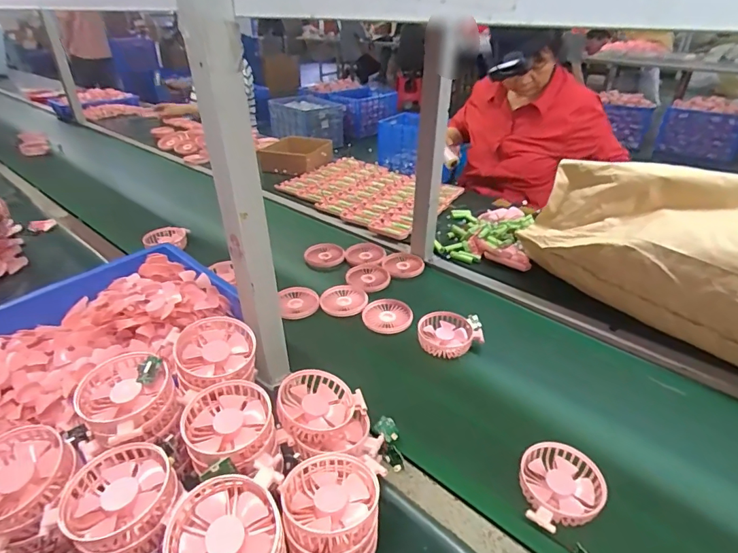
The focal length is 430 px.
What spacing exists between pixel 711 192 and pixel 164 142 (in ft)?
6.152

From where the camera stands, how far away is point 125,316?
2.227ft

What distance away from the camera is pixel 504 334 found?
777mm

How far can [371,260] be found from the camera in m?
0.956

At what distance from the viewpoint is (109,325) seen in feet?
2.173

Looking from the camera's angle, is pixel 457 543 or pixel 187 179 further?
pixel 187 179

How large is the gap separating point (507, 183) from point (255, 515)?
1.177 meters

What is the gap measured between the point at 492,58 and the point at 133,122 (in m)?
2.130

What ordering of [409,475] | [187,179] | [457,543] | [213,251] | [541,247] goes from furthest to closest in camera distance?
[187,179] → [213,251] → [541,247] → [409,475] → [457,543]

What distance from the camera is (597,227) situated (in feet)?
2.551

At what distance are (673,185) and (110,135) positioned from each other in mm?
2292

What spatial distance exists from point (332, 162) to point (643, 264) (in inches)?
42.45

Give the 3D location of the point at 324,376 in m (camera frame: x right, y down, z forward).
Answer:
(-0.057, 0.129, 0.556)

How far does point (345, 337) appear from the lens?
29.96 inches

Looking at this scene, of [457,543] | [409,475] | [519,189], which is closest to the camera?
[457,543]

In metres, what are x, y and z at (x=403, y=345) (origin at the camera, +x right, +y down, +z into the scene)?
(0.059, 0.118, 0.741)

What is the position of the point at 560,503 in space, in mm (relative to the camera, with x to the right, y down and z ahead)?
(217, 257, 490)

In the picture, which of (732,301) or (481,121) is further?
(481,121)

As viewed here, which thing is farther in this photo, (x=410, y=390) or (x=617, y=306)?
(x=617, y=306)

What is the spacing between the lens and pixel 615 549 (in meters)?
0.459

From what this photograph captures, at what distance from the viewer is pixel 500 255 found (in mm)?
926

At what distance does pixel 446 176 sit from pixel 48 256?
1.308 metres

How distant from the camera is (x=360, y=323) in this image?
78.9 cm
